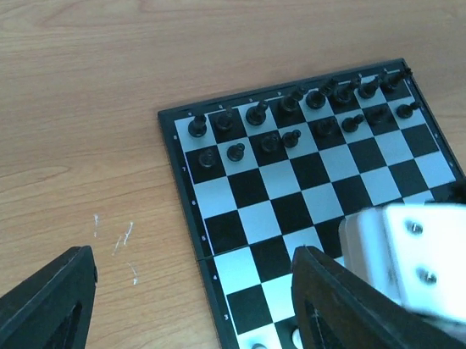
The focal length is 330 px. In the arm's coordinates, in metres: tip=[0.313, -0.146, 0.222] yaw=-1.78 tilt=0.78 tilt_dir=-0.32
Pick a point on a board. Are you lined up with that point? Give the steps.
Board: pixel (261, 205)
Where the gripper would land, going straight down: (168, 265)
Offset right in the image: about 0.081 m
Offset up in the image: about 0.051 m
Image right, in the arm's axes = (cos(yaw), sin(yaw)) = (cos(-1.78), sin(-1.78)) = (-0.208, -0.978)
Image up, in the arm's axes = (-sin(yaw), cos(yaw)) = (0.978, -0.208)
Move = offset right * image right + offset up * image up = 0.081 * (-0.208, -0.978) + 0.051 * (0.978, -0.208) = (0.033, -0.090) m
New position = tip + move = (0.313, -0.146) + (0.033, -0.090) = (0.346, -0.236) m
Length of the move = sqrt(0.033^2 + (-0.090)^2) = 0.096 m
Lined up (within 0.02 m)? 0.096 >= 0.02, so no
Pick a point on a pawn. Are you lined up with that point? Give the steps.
Pawn: pixel (197, 124)
Where the gripper would land, going straight down: (168, 265)
Offset right in the image: about 0.022 m
Offset up in the image: about 0.119 m
Image right, in the arm's axes = (cos(yaw), sin(yaw)) = (cos(-1.78), sin(-1.78)) = (-0.208, -0.978)
Image up, in the arm's axes = (-sin(yaw), cos(yaw)) = (0.978, -0.208)
Move = offset right * image right + offset up * image up = 0.022 * (-0.208, -0.978) + 0.119 * (0.978, -0.208) = (0.112, -0.046) m
New position = tip + move = (0.313, -0.146) + (0.112, -0.046) = (0.425, -0.192) m
Length of the move = sqrt(0.112^2 + (-0.046)^2) = 0.121 m
Lined up (within 0.02 m)? 0.121 >= 0.02, so no
